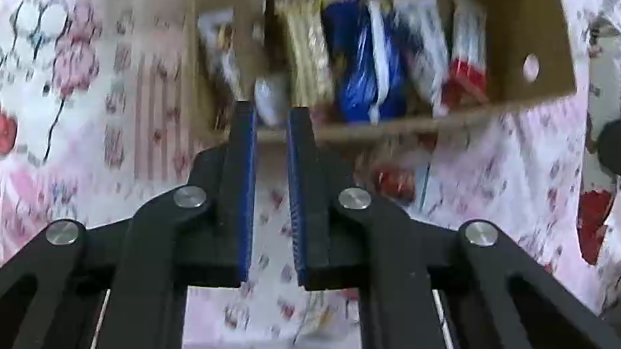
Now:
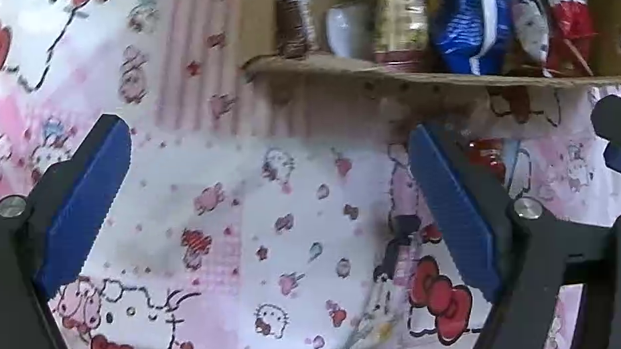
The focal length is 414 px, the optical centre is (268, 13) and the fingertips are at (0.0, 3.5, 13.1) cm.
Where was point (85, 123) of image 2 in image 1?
[82, 184]
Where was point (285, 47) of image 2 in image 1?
[222, 114]
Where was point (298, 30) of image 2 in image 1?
[230, 100]
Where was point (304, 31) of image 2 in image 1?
[235, 100]
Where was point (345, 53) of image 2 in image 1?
[270, 113]
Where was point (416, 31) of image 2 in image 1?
[323, 93]
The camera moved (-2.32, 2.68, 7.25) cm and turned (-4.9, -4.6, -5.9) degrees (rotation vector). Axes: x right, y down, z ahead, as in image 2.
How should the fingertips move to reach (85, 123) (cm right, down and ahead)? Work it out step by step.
Match in image 1: (82, 184)
Lens distortion: too large to triangulate
Estimated depth ≈ 19.1 cm
Right of the camera ≈ -9.4 cm
Down from the camera ≈ 5.6 cm
From the fingertips = (right, down, depth) − fingertips = (-9.4, 5.6, 19.1) − (0.0, 3.5, 13.1) = (-9.4, 2.1, 6.0) cm
Would the fingertips close on that exact spot? no
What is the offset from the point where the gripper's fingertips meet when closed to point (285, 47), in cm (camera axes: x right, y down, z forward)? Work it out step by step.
Match in image 1: (222, 114)
Lens distortion: small
Without the rotation = (222, 114) rotated by (4.9, 4.6, 5.9) degrees = (248, 73)
Shift in x = 248 − 285 = -37 px
Pixels from centre = 248 − 268 = -20 px
Depth = (focal length × move right − pixels from centre × move ahead) / shift = (414 × (-2.32) − (-20) × 7.25) / (-37) = (-960.48 − (-145)) / (-37) = -815.48 / (-37) = 22.0 cm
Right of the camera = (x − centre x) × depth / focal length = (285 − 268) × 22.0 / 414 = 0.9 cm
Down from the camera = (y − centre y) × depth / focal length = (47 − 13) × 22.0 / 414 = 1.8 cm
From the fingertips = (right, down, depth) − fingertips = (0.9, 1.8, 22.0) − (0.0, 3.5, 13.1) = (0.9, -1.7, 8.9) cm
Would the fingertips close on that exact spot? no
